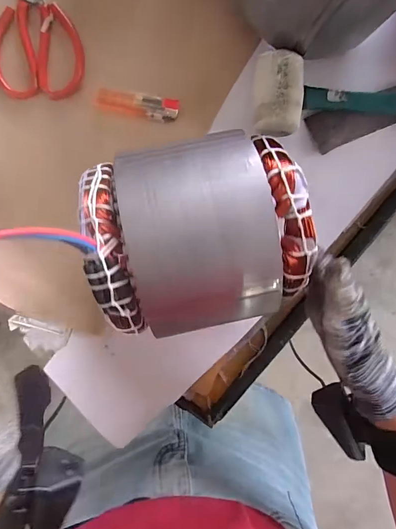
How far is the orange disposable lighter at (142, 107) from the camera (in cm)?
37.0
